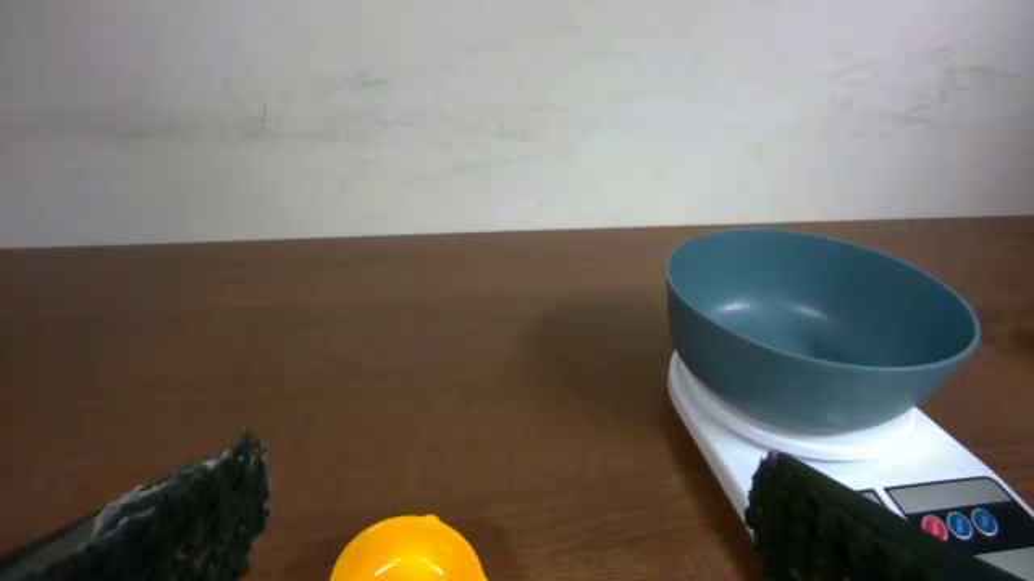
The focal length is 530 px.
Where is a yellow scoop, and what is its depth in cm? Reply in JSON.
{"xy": [411, 549], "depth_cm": 24.1}
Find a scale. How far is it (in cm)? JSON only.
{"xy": [899, 460], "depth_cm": 30.0}
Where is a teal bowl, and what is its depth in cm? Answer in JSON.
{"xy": [824, 333], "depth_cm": 37.4}
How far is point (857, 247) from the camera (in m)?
0.36
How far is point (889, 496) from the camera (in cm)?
28.0
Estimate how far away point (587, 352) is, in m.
0.43
